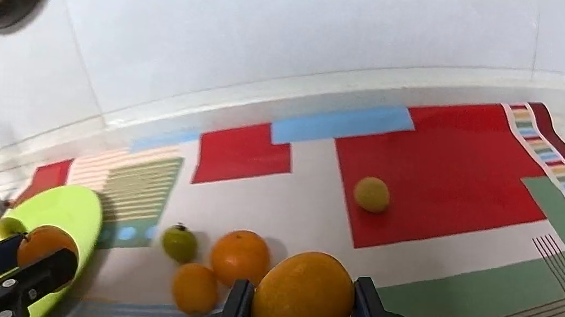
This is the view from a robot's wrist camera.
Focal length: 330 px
If the green persimmon were picked up and set down at the small yellow-green fruit @ (372, 194), it would have traveled across the image to the right.
Looking at the image, the green persimmon is positioned relative to the small yellow-green fruit @ (372, 194) in this vertical direction: down.
